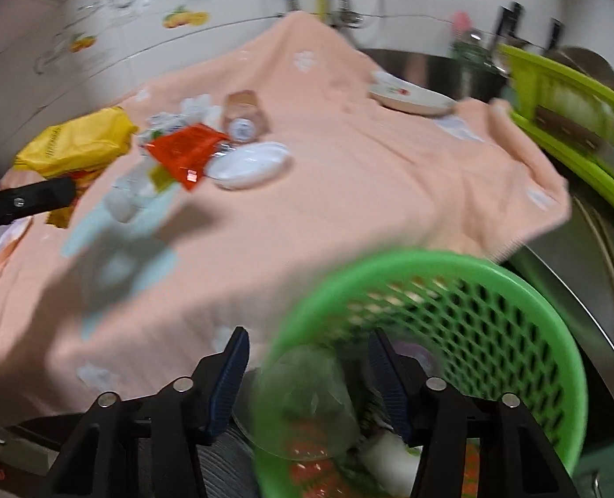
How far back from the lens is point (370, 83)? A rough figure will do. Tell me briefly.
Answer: 51 cm or so.
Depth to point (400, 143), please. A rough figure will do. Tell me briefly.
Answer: It's roughly 30 cm from the lens.
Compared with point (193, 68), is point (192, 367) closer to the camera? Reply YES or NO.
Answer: YES.
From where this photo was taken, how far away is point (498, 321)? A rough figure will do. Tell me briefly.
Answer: 22 cm from the camera.
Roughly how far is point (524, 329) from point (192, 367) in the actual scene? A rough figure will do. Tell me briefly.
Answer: Around 32 cm, point to point.
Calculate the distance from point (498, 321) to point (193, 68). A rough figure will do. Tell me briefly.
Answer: Looks like 69 cm.
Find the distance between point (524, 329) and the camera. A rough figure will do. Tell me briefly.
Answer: Somewhere near 19 cm.
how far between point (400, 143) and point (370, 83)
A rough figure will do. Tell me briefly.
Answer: approx 31 cm
